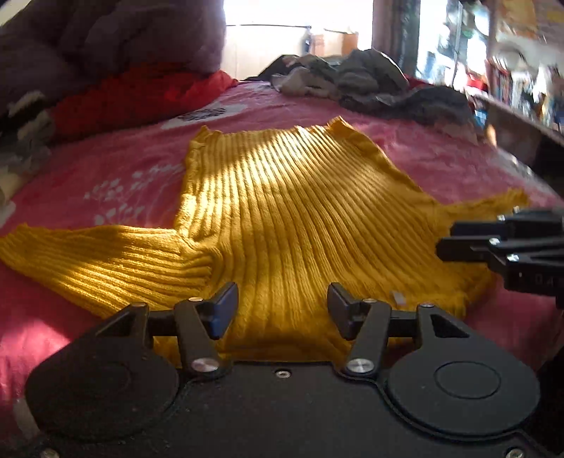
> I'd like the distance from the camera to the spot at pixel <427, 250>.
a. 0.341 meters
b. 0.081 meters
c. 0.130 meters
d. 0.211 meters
d.
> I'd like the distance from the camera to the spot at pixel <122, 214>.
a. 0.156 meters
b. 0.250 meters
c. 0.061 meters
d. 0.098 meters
b.
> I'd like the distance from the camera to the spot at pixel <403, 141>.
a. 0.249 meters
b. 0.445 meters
b.
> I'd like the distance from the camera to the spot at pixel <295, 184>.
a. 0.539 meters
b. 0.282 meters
b.
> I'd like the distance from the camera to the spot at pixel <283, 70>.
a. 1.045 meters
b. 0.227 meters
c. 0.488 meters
a.
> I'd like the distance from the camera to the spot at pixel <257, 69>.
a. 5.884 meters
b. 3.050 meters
b.
